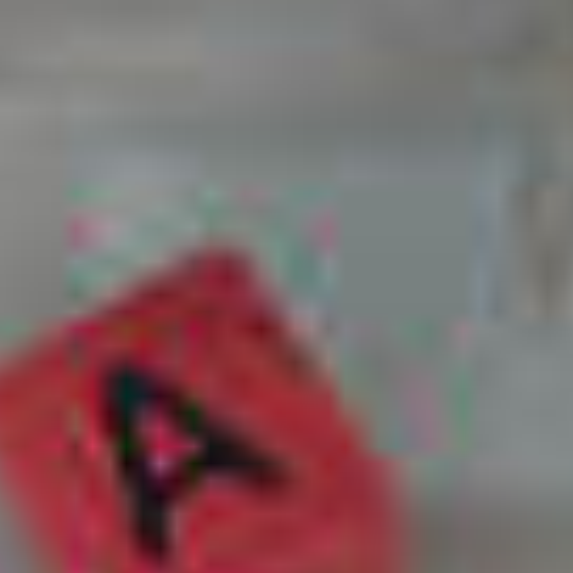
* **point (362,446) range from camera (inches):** 7.3
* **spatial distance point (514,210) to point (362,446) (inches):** 2.4
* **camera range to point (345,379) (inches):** 9.0
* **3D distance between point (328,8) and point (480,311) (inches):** 1.9
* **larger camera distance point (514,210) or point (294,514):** point (514,210)
